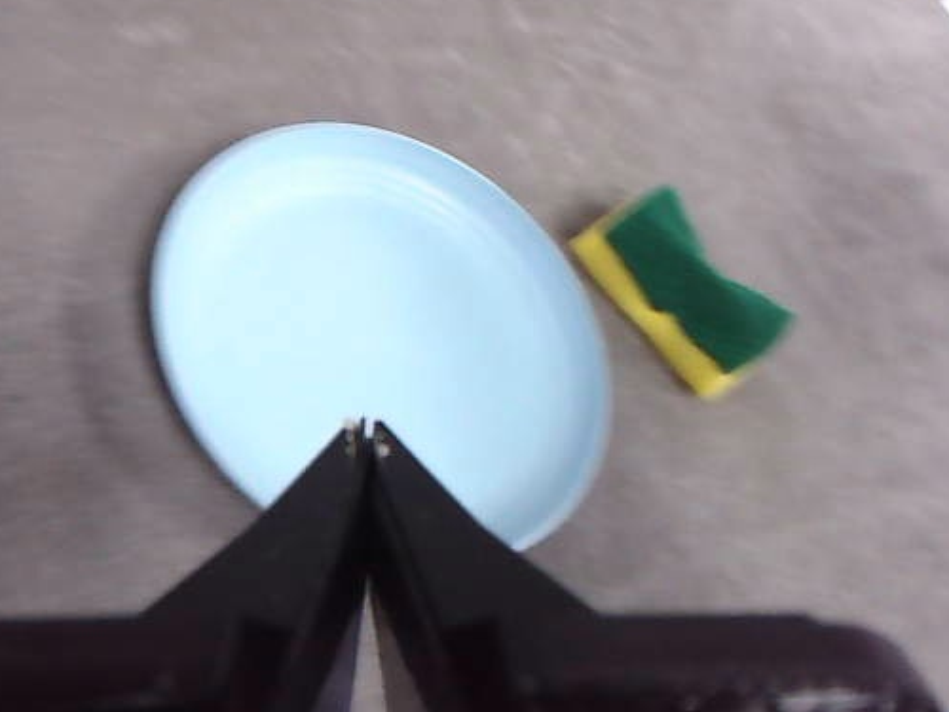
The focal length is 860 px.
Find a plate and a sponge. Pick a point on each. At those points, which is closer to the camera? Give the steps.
Plate: pixel (344, 274), depth ~ 37.7 cm
Sponge: pixel (707, 321), depth ~ 43.6 cm
Comparison: 37.7 < 43.6
Closer to the camera: plate
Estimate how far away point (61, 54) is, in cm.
38.2
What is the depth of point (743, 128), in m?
0.60
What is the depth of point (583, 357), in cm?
38.8
